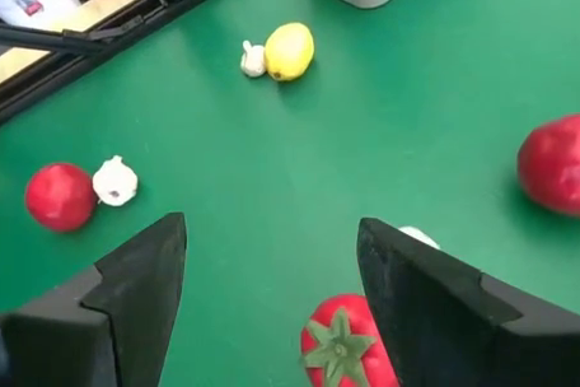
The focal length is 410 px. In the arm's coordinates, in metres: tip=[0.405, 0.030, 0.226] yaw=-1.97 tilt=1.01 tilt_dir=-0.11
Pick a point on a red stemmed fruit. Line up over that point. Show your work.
Red stemmed fruit: at (349, 343)
Spot straight below the gripper: (387, 356)
Error right in the image ≈ -0.013 m
Error up in the image ≈ 0.000 m
Image right, in the arm's axes = (cos(yaw), sin(yaw)) = (cos(-1.97), sin(-1.97)) = (-0.389, -0.921)
Image up, in the arm's axes = (-sin(yaw), cos(yaw)) = (0.921, -0.389)
Move = error right × image right + error up × image up = -0.013 × (-0.389, -0.921) + 0.000 × (0.921, -0.389) = (0.005, 0.012) m
Goal = tip + move = (0.405, 0.030) + (0.005, 0.012) = (0.410, 0.042) m
Length of the move = √(0.005² + 0.012²) = 0.013 m
Lined up to begin with (within 0.02 m)? 0.013 < 0.02, so yes
